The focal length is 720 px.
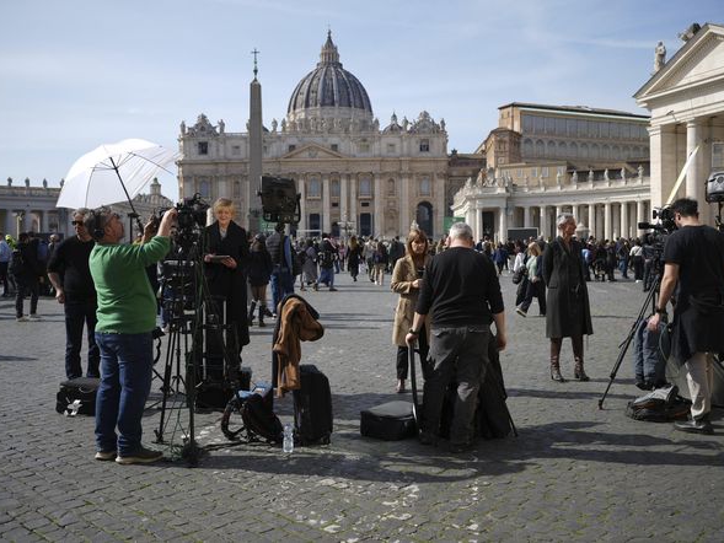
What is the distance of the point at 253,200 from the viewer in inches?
816

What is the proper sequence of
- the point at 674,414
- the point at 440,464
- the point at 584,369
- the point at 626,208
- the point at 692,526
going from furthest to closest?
the point at 626,208 → the point at 584,369 → the point at 674,414 → the point at 440,464 → the point at 692,526

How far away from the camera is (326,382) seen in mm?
5553

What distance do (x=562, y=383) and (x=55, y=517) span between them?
5075 millimetres

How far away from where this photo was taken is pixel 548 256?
7.78 meters

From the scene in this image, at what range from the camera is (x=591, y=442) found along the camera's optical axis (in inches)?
210

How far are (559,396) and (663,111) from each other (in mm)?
28584

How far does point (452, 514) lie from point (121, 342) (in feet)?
8.09

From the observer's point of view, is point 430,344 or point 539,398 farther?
point 539,398

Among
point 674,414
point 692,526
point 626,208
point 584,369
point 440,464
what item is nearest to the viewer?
point 692,526

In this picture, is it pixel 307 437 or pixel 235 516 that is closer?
pixel 235 516

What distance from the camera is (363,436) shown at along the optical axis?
222 inches

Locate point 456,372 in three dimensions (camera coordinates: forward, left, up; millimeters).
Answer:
(5270, -692, -742)

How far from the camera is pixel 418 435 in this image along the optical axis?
218 inches

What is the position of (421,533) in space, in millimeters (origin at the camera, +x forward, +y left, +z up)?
(3772, -309, -1373)

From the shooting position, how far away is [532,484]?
446 centimetres

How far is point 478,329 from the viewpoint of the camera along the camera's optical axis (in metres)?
5.17

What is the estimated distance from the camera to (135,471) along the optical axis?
4.88 metres

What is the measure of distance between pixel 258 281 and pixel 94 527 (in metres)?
8.89

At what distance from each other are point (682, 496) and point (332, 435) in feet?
8.58

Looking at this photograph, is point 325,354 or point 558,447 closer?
point 558,447

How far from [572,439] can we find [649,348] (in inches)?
78.0

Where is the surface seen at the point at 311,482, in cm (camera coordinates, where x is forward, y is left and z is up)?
(461, 32, -135)
